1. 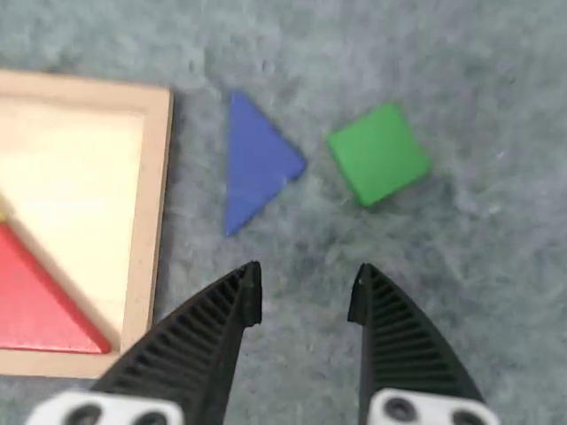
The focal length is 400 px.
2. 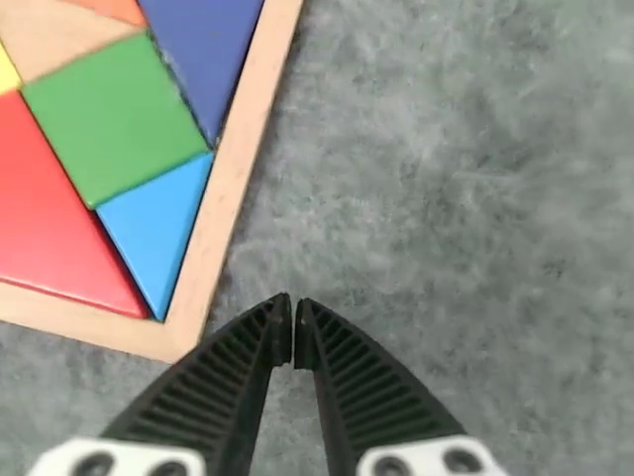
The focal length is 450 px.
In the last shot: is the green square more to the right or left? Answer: left
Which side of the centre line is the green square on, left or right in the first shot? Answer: right
